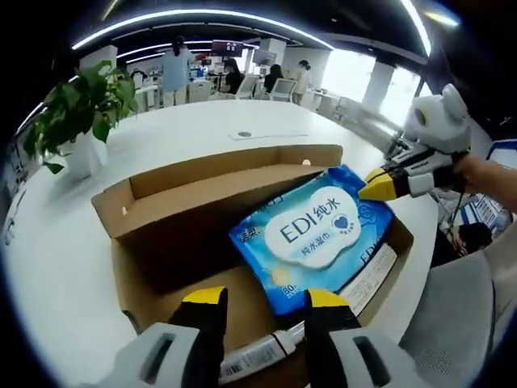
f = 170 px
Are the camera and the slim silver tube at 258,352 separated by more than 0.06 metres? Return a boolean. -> true
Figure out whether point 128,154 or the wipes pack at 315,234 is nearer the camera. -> That would be the wipes pack at 315,234.
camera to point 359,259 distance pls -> About 0.147 metres.
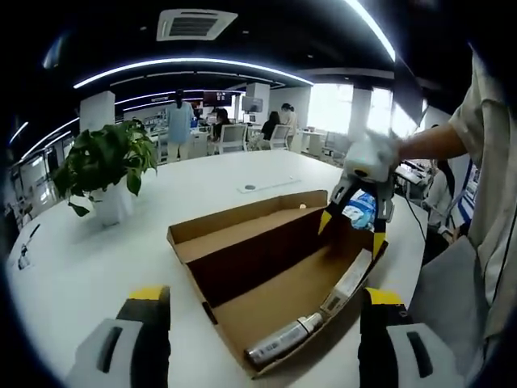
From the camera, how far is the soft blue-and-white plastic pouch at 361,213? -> It's roughly 0.414 metres from the lens.
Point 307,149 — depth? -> About 4.564 metres.
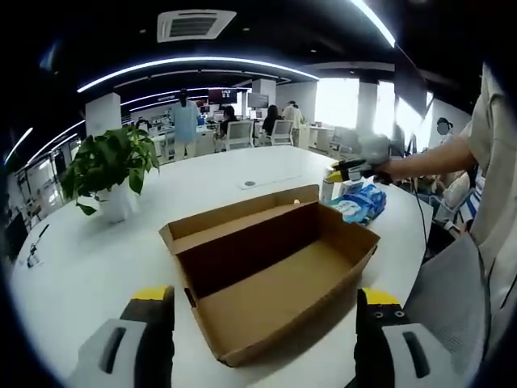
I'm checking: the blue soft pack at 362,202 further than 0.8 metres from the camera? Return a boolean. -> false
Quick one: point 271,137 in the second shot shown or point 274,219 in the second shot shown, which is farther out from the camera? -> point 271,137 in the second shot shown
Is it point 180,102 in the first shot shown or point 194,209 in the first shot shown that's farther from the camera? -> Probably point 180,102 in the first shot shown.
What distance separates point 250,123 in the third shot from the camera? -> Maybe 2.500 metres.
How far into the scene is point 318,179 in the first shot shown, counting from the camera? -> Roughly 0.198 metres from the viewpoint.
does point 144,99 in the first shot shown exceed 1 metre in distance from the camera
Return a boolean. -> true
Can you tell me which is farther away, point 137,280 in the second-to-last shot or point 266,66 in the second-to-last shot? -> Point 266,66 in the second-to-last shot, by depth.
